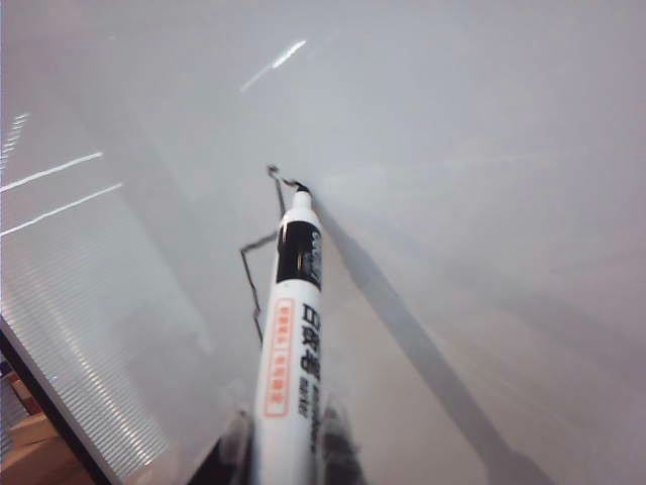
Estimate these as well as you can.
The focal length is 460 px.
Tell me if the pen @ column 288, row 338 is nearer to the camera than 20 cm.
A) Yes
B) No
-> A
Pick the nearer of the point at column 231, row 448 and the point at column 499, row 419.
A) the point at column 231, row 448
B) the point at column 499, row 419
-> A
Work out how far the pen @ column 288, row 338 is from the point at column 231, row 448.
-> 2.8 cm
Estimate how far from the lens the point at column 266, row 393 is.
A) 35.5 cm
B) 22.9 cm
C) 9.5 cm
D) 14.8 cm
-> C
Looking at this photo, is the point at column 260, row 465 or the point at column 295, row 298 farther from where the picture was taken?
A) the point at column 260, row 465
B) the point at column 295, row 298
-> B
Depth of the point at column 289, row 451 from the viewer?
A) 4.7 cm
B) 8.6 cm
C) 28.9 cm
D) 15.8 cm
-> B
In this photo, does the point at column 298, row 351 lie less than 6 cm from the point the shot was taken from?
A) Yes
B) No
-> B
